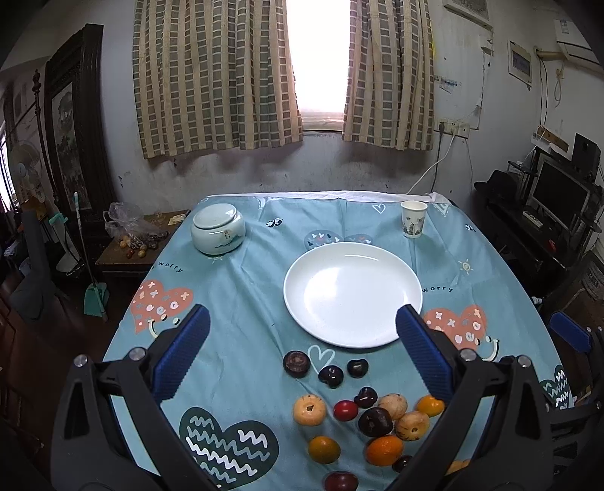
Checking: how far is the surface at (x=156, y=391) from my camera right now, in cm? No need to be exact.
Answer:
5
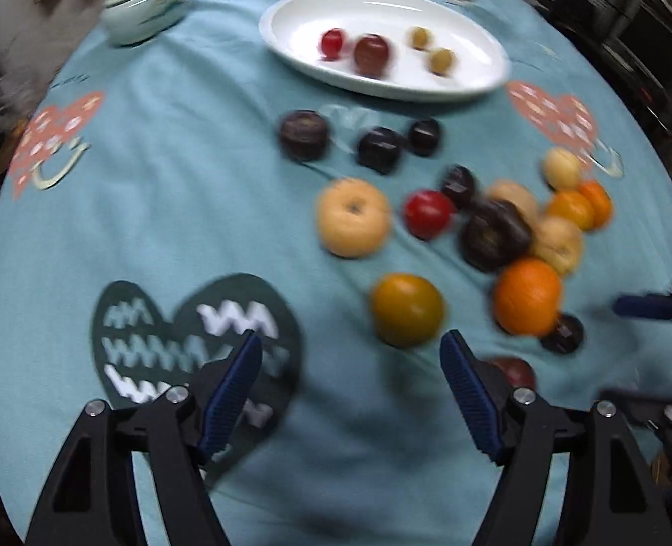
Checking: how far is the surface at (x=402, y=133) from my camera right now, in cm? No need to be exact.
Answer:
22
